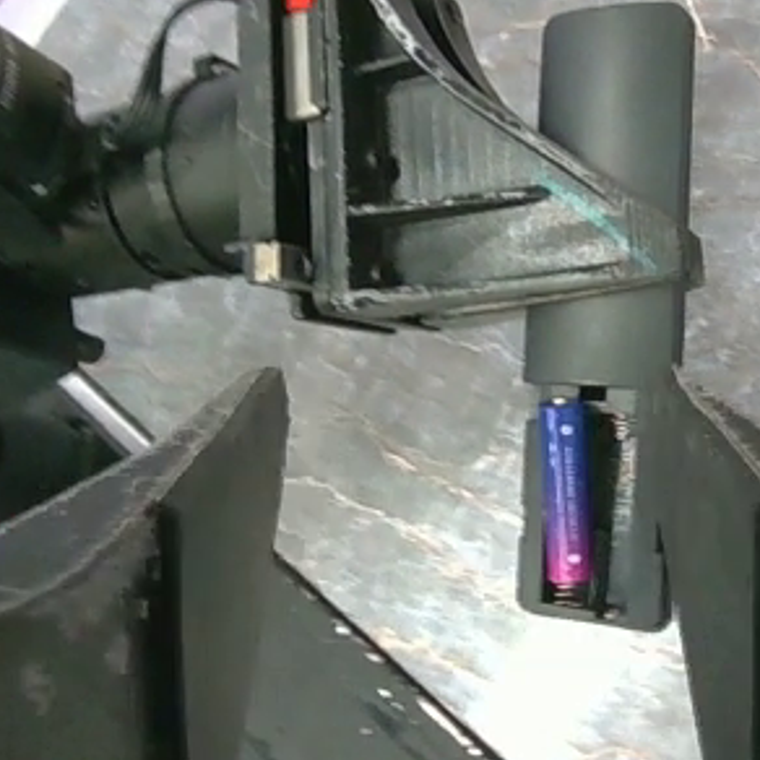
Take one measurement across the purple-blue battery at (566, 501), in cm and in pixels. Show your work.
Real size: about 4.6 cm
Edges: (562, 399), (571, 596)
Size in the image = sqrt((571 - 562)^2 + (596 - 399)^2) = 197 px
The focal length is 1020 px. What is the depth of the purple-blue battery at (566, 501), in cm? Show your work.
Distance = focal length * real size / size in the image = 1020 * 4.6 / 197 = 23.8 cm
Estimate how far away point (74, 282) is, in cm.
30.9
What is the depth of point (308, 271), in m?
0.248
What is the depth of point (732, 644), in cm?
10.2
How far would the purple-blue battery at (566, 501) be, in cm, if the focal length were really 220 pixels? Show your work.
Distance = focal length * real size / size in the image = 220 * 4.6 / 197 = 5.1 cm
